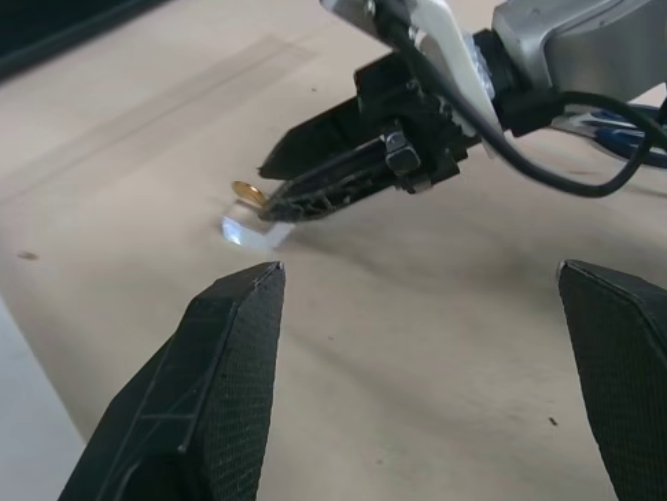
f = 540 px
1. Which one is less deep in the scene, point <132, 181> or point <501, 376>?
Point <501, 376>
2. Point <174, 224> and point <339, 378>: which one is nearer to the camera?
Point <339, 378>
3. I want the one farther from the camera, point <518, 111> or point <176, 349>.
Point <518, 111>
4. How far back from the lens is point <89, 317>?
25.9 cm
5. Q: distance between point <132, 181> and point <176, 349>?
28.0 cm
